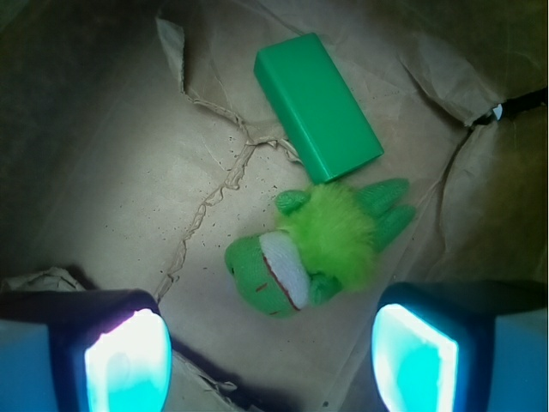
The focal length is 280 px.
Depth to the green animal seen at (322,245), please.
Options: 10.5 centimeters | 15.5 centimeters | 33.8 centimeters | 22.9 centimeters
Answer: 10.5 centimeters
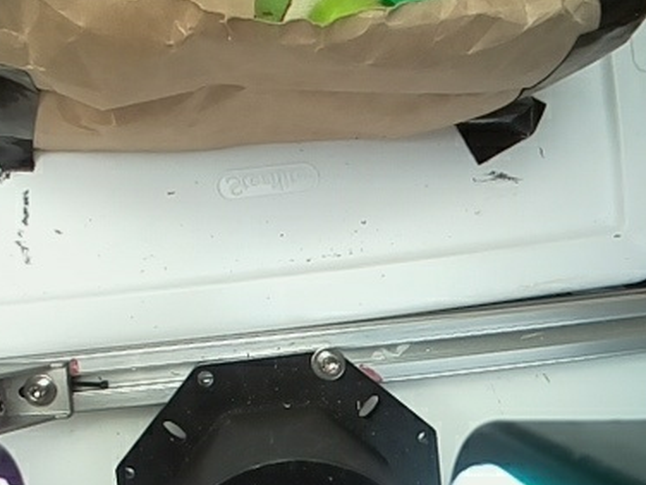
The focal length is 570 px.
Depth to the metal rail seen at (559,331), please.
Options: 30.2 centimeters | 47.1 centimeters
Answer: 30.2 centimeters
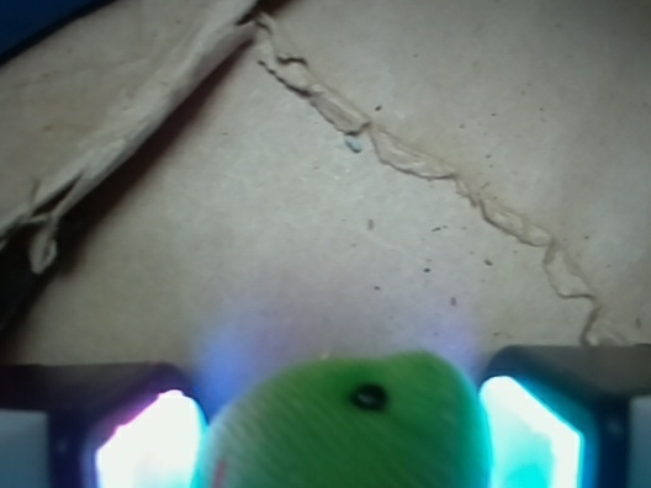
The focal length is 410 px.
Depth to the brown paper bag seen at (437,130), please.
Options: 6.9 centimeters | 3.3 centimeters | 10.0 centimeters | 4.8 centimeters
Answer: 6.9 centimeters
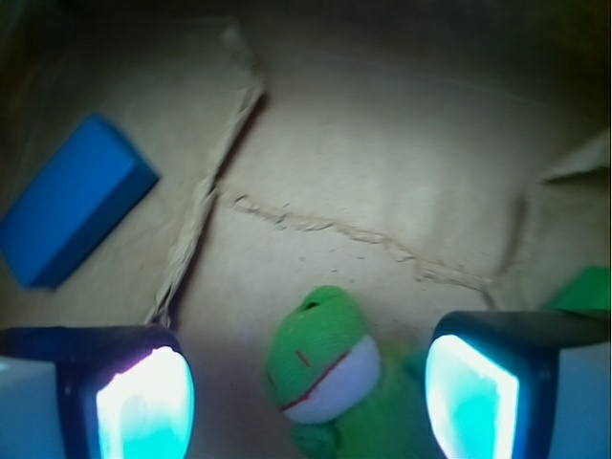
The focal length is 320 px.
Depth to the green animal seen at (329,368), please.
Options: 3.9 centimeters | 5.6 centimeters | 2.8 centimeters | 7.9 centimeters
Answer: 7.9 centimeters
